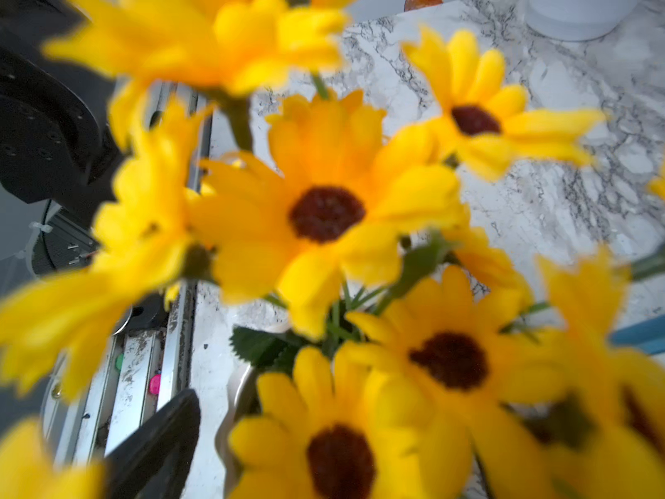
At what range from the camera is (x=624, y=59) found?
0.921 feet

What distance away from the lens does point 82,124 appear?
0.146 meters

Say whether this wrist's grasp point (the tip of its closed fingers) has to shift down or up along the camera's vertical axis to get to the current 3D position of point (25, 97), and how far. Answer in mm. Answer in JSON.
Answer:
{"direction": "up", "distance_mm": 116}

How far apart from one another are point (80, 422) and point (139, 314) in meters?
0.066

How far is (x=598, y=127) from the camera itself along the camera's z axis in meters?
0.247

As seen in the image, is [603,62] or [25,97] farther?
[603,62]

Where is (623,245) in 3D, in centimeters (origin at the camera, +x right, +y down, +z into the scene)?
(20.3, -0.3, 19.9)

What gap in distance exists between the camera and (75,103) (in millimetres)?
137

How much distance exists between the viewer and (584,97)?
26.3cm

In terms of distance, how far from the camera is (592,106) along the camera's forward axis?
0.845ft

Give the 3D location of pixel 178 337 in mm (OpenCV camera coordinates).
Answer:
(-107, 57, 193)

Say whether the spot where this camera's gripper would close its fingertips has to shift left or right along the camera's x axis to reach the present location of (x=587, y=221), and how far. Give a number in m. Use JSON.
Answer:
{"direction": "right", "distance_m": 0.189}

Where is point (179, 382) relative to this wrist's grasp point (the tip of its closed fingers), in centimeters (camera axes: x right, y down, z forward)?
(-9.9, 3.1, 8.5)

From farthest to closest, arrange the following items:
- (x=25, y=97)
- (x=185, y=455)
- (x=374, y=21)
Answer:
1. (x=374, y=21)
2. (x=25, y=97)
3. (x=185, y=455)

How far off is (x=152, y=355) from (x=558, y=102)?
0.395m

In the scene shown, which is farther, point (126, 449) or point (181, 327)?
point (181, 327)

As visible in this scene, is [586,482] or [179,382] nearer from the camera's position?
[586,482]

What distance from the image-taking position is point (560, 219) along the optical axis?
0.211 m

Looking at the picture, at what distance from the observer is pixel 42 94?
0.131 metres

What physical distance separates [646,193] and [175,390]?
36.2 cm

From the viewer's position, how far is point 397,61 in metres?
0.315

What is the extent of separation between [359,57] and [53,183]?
1.012 feet

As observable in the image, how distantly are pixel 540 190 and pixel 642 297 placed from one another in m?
0.090

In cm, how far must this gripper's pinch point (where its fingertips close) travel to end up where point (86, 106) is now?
17.8

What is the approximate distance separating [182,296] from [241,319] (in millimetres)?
51

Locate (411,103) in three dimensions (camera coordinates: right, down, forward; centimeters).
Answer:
(7.9, -13.7, 28.1)

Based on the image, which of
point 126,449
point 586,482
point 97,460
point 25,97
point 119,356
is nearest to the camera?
point 586,482
